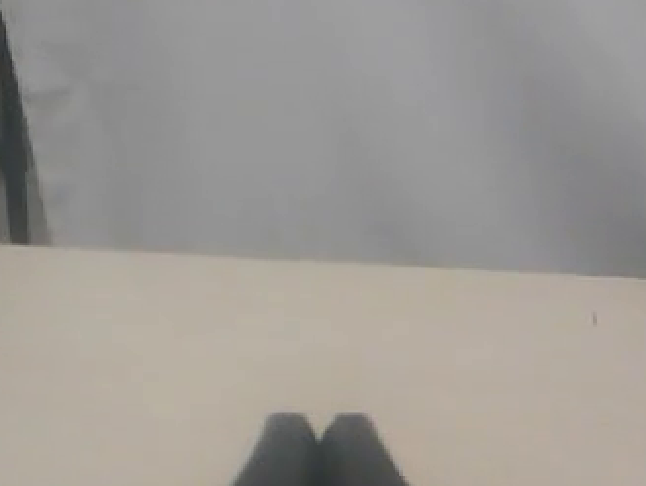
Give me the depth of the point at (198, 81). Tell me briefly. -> Depth: 77.7 cm.
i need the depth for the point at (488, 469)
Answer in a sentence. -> It's about 50.4 cm away.
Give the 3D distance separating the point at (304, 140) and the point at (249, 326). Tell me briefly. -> Roughly 20.5 cm.
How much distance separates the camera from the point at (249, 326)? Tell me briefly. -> Close to 64.9 cm.
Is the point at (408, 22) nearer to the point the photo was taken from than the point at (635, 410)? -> No
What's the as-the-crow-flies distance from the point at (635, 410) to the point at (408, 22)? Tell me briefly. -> Looks like 35.5 cm.
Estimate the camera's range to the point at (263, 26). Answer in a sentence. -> I'd say 76.1 cm.
